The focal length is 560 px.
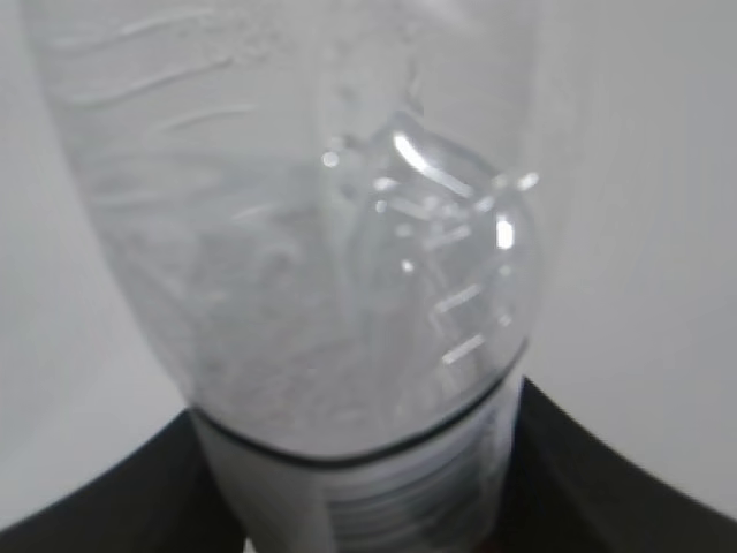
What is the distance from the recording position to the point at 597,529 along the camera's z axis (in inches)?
2.42

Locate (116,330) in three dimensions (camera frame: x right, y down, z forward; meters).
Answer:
(-0.162, 0.047, 0.363)

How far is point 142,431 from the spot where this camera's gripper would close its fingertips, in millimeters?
312

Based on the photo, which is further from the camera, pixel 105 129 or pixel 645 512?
pixel 105 129

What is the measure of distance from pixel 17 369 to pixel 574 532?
29.8 cm

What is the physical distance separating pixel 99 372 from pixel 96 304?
0.041 metres

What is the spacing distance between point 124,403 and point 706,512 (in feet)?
1.190

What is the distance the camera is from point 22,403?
11.22 inches

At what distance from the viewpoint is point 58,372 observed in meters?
0.311

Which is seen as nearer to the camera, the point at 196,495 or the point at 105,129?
the point at 196,495

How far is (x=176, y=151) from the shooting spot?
32.2 centimetres

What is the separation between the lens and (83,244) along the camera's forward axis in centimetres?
33.8

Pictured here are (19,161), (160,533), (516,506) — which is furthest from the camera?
(19,161)

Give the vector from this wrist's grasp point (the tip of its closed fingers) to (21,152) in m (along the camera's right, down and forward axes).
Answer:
(-0.182, -0.080, 0.178)

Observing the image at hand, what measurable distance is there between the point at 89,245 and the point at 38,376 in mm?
83

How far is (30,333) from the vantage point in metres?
0.294

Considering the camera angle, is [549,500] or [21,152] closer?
[549,500]

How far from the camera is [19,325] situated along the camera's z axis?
28.7cm

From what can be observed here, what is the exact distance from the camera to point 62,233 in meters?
0.322

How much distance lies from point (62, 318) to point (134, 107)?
12.5 cm

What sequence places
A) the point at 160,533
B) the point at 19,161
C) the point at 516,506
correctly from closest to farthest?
the point at 160,533 < the point at 516,506 < the point at 19,161

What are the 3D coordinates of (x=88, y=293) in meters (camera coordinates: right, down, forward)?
(-0.168, 0.022, 0.339)

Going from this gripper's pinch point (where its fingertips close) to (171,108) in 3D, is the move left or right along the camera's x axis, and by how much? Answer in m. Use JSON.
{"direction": "left", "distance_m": 0.114}

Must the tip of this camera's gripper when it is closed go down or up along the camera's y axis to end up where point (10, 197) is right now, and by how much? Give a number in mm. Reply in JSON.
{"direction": "up", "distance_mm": 55}

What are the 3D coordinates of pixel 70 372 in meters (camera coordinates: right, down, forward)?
(-0.169, 0.066, 0.320)

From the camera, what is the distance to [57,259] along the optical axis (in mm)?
317

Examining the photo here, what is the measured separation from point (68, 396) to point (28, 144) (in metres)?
0.139
